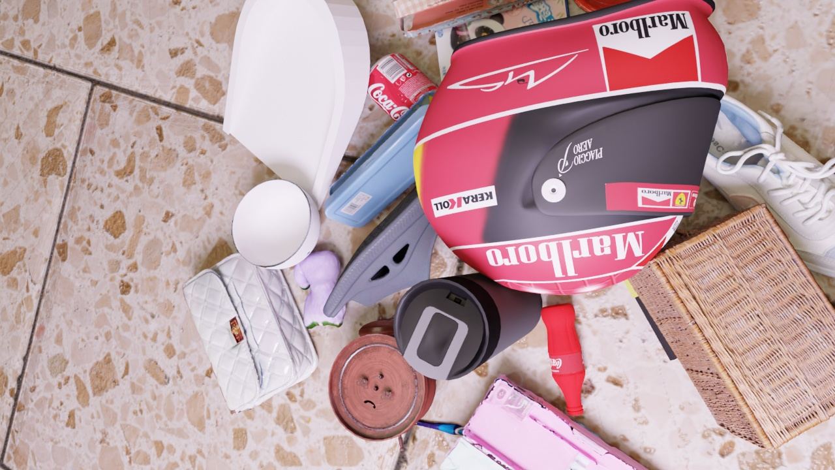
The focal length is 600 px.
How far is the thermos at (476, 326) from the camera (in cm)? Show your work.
Opposite edges: (393, 323), (538, 322)
Actual size parallel to the image plane ≈ 14.1 cm
Size in the image = √((538 - 393)² + (323 - 322)²) = 145 px
Depth = focal length × actual size / size in the image = 600 × 14.1 / 145 = 58.3 cm
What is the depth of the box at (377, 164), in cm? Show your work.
Opposite edges: (434, 93), (324, 203)
Actual size parallel to the image plane ≈ 18.2 cm
Size in the image = √((434 - 324)² + (203 - 93)²) = 156 px
Depth = focal length × actual size / size in the image = 600 × 18.2 / 156 = 70.0 cm
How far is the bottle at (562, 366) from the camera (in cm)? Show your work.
Opposite edges: (556, 304), (576, 416)
Actual size parallel to the image plane ≈ 12.4 cm
Size in the image = √((576 - 556)² + (416 - 304)²) = 114 px
Depth = focal length × actual size / size in the image = 600 × 12.4 / 114 = 65.3 cm
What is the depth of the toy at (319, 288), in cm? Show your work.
Opposite edges: (314, 251), (323, 325)
Actual size parallel to the image plane ≈ 9.6 cm
Size in the image = √((323 - 314)² + (325 - 251)²) = 75 px
Depth = focal length × actual size / size in the image = 600 × 9.6 / 75 = 76.8 cm
